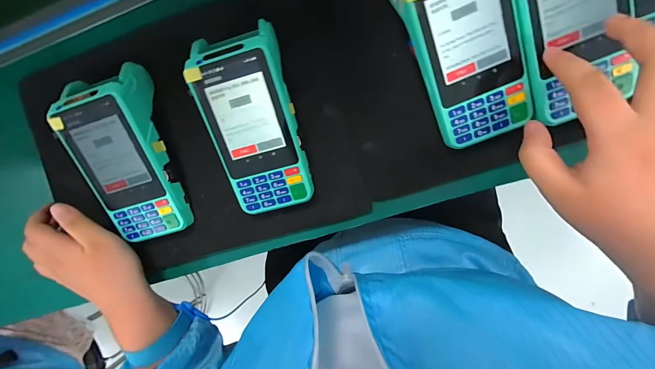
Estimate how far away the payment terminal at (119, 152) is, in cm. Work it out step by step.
Edge pixels: (82, 81), (136, 242)
Physical span ≈ 16.8 cm
Span in the image = √((136 − 82)² + (242 − 81)²) = 170 px
Focal length ≈ 290 px
Depth = focal length × physical span ÷ span in the image = 290 × 16.8 ÷ 170 = 28.7 cm
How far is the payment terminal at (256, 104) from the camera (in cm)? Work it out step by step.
Edge pixels: (225, 40), (268, 211)
Physical span ≈ 16.3 cm
Span in the image = √((268 − 225)² + (211 − 40)²) = 176 px
Depth = focal length × physical span ÷ span in the image = 290 × 16.3 ÷ 176 = 26.9 cm
